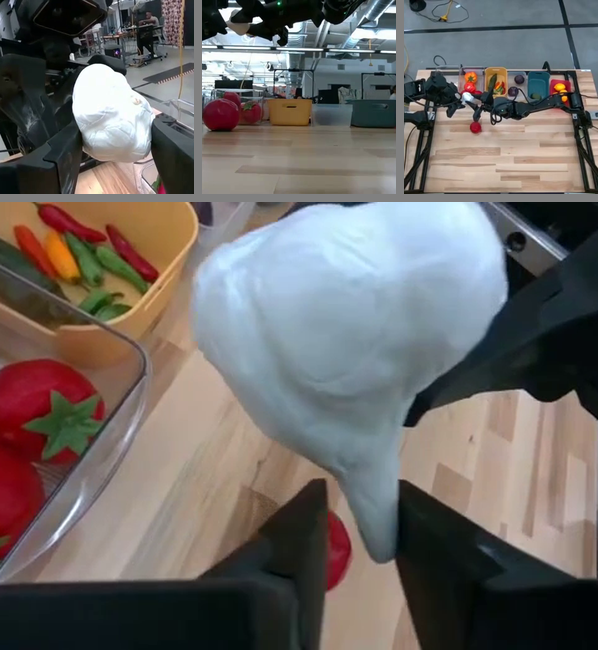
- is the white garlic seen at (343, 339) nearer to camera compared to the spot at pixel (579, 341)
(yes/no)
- Yes
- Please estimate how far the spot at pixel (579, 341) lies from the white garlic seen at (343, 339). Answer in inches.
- 2.8 inches
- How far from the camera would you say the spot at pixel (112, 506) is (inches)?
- 11.7 inches
